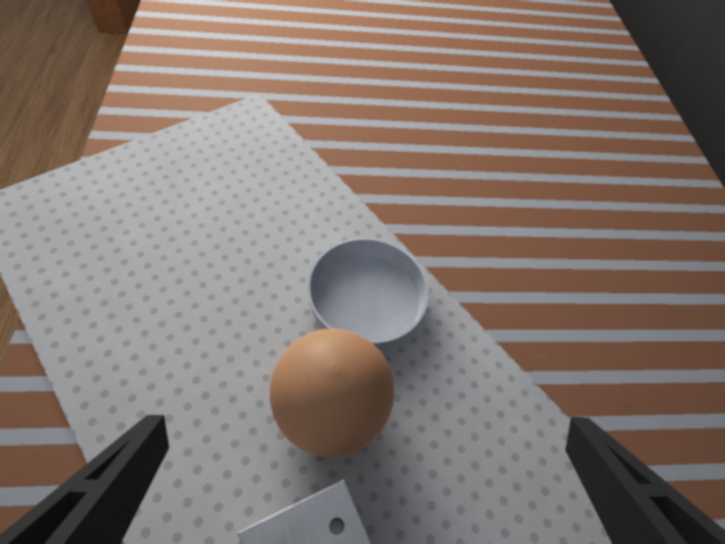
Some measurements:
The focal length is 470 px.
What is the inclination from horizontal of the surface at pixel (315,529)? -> 0 degrees.
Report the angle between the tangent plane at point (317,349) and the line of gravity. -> 65 degrees.
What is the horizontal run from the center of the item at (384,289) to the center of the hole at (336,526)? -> 13.6 cm.
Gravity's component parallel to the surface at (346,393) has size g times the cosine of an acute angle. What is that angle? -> 67 degrees.
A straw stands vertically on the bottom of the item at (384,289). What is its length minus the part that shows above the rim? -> 1.5 cm.
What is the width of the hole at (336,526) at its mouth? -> 0.7 cm.
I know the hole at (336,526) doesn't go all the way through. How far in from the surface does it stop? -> 1.1 cm.
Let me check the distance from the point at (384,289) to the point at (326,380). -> 11.2 cm.
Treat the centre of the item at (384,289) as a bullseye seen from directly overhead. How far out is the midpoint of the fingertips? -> 12.1 cm.
